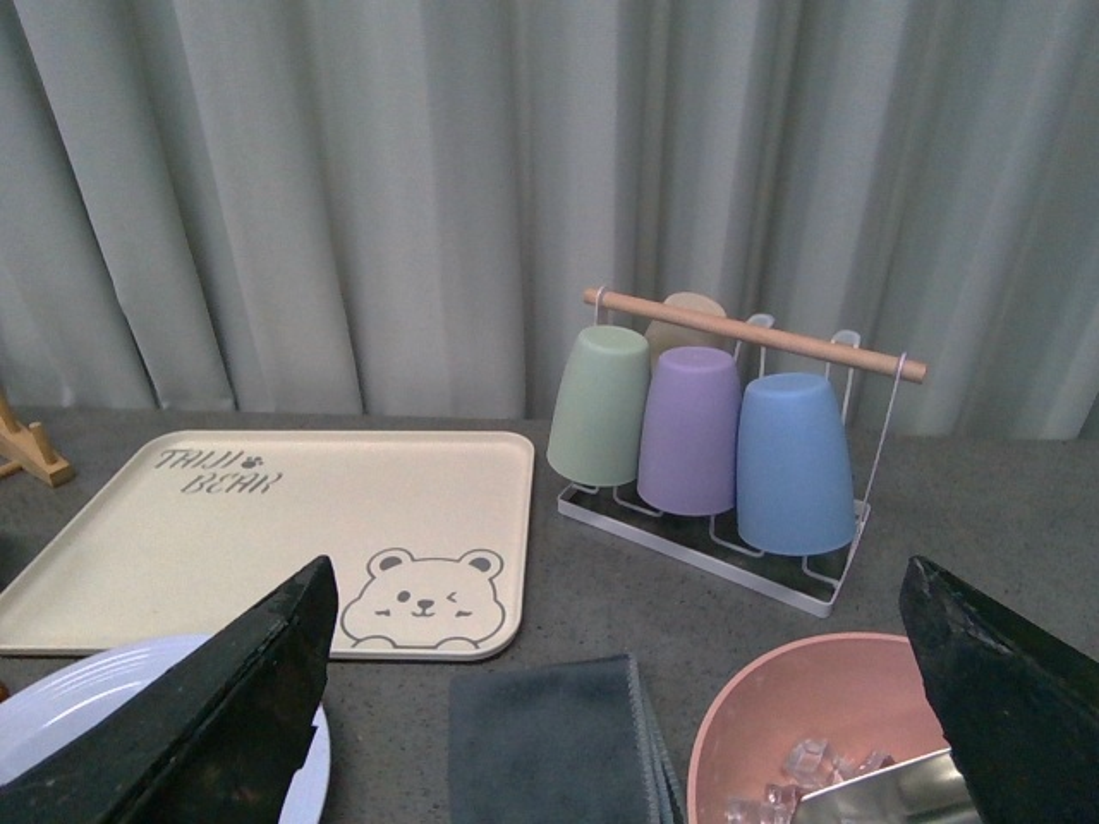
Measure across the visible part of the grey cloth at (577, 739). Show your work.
True span ~ 11.9 cm
Endpoints: (450, 739), (661, 739)
Apparent span = 661 - 450 = 211 px
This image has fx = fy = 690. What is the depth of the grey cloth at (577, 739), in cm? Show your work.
Distance from the camera = focal length * true span / apparent span = 690 * 11.9 / 211 = 38.9 cm
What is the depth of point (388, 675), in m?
0.438
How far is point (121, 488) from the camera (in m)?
0.622
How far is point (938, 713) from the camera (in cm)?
9.2
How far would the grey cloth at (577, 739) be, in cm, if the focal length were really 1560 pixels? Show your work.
Distance from the camera = focal length * true span / apparent span = 1560 * 11.9 / 211 = 88.0 cm
